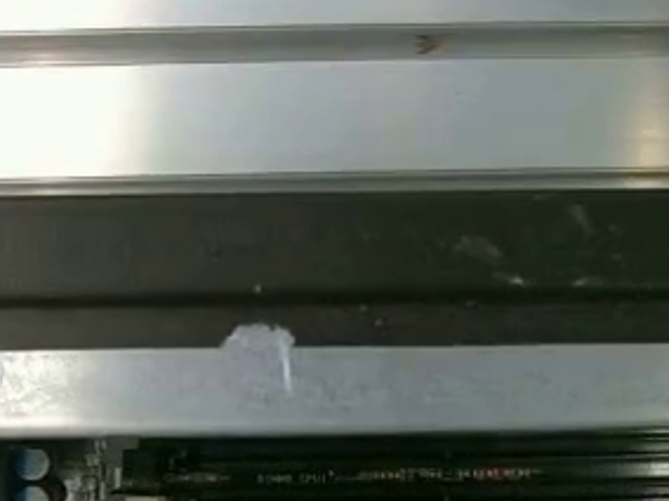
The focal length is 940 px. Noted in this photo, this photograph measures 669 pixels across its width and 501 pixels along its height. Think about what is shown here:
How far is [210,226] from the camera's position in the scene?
7.1 cm

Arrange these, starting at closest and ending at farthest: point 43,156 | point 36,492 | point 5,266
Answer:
point 5,266 < point 36,492 < point 43,156

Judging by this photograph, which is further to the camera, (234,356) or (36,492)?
(36,492)

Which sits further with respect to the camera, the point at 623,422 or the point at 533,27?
the point at 533,27

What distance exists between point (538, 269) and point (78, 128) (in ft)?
0.654

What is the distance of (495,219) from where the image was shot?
2.83 inches

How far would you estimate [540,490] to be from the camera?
0.712ft

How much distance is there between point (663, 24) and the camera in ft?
0.848

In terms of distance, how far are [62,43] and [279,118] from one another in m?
0.062

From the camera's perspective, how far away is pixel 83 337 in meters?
0.071

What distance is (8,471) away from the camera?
21.2cm

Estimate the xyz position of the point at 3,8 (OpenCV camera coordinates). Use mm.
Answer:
(-89, -65, 252)

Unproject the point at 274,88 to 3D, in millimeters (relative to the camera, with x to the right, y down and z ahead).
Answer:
(-16, -43, 254)

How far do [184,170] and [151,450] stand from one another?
81 millimetres

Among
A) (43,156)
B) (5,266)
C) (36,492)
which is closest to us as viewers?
(5,266)

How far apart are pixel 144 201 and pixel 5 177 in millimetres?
189

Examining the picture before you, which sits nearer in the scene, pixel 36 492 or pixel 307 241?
pixel 307 241

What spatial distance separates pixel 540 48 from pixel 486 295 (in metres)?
0.201

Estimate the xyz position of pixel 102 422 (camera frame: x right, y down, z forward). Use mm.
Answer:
(-18, 13, 70)

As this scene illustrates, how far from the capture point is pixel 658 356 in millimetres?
73

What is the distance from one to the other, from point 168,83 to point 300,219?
0.625ft

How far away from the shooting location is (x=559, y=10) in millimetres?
260

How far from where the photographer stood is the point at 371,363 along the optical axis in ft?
0.236
